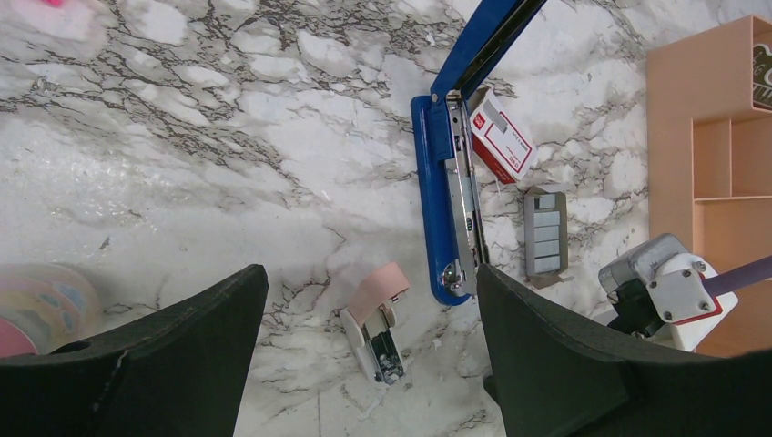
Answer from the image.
> Are the gripper fingertips closer than 400 millimeters to the red-and-white box at [505, 150]? Answer yes or no.
Yes.
> Guess how far the blue stapler at [457, 248] is from the lens. (Unit: millimeters) Just the number.
282
> Which way to the blue stapler at [457, 248] from the tool tip, left or right?
right
